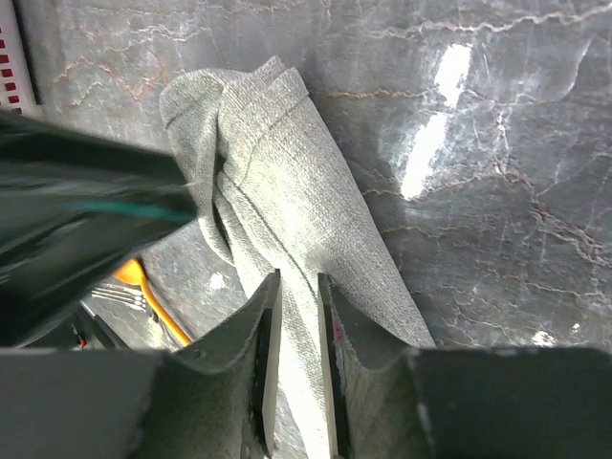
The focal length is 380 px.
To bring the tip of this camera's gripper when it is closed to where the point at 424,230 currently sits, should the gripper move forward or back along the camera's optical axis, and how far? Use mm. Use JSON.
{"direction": "back", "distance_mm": 18}

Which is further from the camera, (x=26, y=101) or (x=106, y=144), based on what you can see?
(x=26, y=101)

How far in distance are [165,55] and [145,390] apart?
19.3 cm

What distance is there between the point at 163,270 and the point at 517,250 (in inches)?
9.47

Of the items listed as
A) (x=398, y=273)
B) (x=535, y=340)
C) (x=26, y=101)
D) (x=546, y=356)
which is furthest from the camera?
(x=26, y=101)

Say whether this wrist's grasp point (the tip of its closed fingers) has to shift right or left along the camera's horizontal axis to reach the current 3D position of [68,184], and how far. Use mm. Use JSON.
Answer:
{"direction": "left", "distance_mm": 68}

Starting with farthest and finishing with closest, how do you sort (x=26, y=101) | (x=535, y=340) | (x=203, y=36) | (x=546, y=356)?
(x=26, y=101) → (x=203, y=36) → (x=535, y=340) → (x=546, y=356)

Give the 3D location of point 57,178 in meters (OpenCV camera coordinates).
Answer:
(-0.073, -0.015, 0.110)

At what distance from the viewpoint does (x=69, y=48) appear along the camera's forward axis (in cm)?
25.6

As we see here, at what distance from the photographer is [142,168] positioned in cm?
14.2

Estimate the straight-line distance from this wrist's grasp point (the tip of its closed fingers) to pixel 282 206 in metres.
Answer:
0.031

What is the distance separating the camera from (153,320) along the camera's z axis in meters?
0.333

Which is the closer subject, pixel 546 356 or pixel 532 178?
pixel 546 356

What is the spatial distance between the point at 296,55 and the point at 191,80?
0.139 ft

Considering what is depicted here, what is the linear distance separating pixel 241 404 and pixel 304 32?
12.3 cm

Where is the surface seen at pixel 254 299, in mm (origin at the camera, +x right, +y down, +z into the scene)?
(-15, 21, 114)

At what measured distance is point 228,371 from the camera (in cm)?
6.1

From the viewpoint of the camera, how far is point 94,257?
0.126m

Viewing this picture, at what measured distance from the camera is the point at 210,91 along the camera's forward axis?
145mm

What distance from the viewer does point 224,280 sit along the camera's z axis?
23.0cm

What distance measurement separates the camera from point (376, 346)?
3.11 inches

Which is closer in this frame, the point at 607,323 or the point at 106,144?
the point at 607,323

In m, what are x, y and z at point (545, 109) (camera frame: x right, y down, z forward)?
(0.063, -0.032, 0.096)

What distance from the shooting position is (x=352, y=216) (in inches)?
5.40

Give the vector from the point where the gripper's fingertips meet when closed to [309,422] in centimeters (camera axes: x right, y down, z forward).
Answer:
(0.4, 7.7, 4.0)

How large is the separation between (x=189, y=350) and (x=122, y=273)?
27.2cm

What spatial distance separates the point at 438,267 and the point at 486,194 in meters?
0.032
